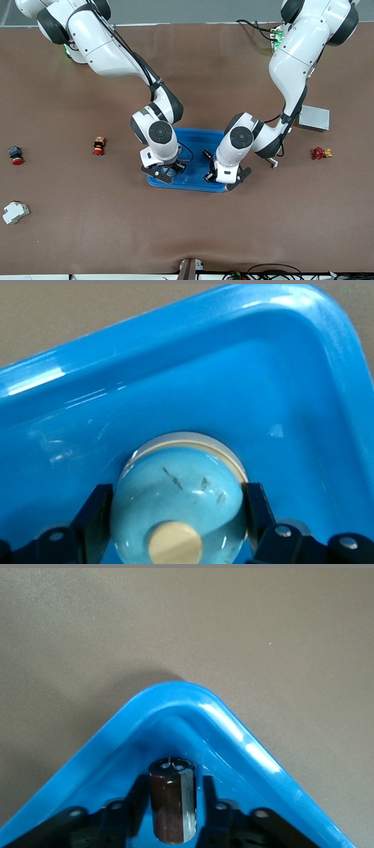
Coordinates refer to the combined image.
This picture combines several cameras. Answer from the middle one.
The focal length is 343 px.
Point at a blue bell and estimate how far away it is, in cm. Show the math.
Position in the image: (177, 509)
Edge pixels: (111, 507), (245, 507)
Span in the image = 245 − 111 = 134 px
Real span ≈ 5.4 cm
Depth = focal length × real span / span in the image = 343 × 5.4 / 134 = 13.8 cm
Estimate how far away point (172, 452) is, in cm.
13.9
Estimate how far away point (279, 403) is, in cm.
16.2
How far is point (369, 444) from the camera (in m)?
0.134
